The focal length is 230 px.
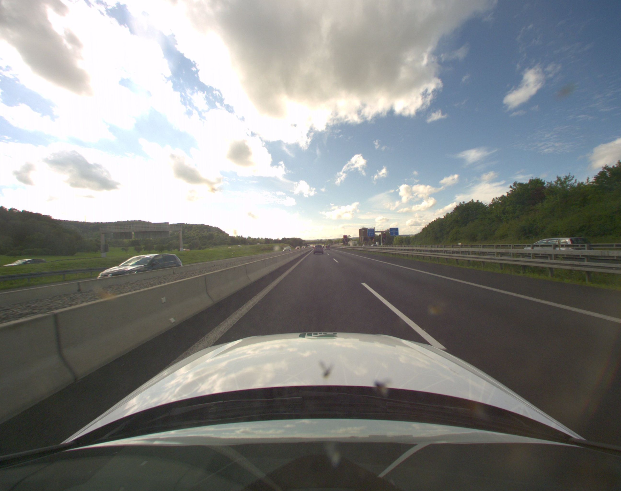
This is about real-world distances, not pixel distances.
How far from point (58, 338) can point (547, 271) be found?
15.6 metres

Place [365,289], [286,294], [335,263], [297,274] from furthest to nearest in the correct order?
1. [335,263]
2. [297,274]
3. [365,289]
4. [286,294]

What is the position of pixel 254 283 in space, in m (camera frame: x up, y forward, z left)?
(-1.61, 9.67, 2.52)

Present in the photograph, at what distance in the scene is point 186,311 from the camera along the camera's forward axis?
481 centimetres

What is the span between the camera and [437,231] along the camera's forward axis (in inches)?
3094

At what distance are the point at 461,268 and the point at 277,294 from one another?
11687mm

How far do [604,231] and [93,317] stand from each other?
42952mm

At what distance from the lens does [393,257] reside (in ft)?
89.6

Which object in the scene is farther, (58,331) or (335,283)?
(335,283)

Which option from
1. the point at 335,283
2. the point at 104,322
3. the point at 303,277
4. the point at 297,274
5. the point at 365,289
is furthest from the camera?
the point at 297,274

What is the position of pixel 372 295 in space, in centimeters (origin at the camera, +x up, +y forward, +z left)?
(-153, 701, -173)

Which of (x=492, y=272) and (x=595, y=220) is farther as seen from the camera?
(x=595, y=220)

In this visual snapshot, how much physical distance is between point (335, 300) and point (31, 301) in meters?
6.30

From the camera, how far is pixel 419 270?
13218mm

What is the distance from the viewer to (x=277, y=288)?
8.50 m

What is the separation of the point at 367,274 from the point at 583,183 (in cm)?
4569

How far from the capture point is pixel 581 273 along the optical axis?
9035mm

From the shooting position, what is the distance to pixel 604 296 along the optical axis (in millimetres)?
6273

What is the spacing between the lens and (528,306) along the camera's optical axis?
5.36 m

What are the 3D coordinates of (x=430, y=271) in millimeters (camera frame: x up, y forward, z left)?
(-1472, 12867, -6397)

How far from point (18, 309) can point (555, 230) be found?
48.1 meters

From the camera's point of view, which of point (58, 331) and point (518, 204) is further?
point (518, 204)

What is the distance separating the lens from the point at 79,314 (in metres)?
2.95
